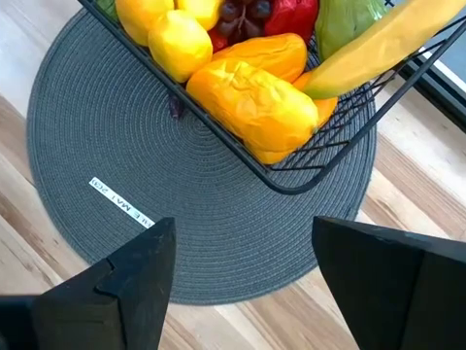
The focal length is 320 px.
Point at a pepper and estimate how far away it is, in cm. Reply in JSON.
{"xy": [286, 19], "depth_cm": 28.7}
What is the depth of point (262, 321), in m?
0.320
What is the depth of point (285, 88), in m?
0.240
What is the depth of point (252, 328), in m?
0.319
